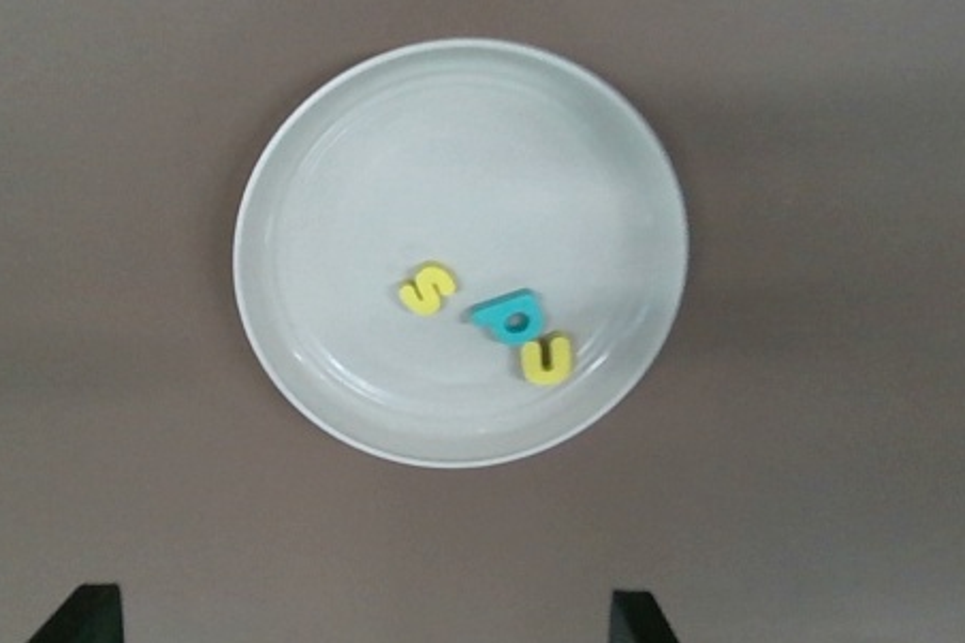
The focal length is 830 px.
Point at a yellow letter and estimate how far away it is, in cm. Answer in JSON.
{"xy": [430, 287], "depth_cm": 38.0}
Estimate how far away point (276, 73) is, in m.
0.349
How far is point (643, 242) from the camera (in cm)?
37.2
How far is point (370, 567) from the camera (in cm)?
44.8
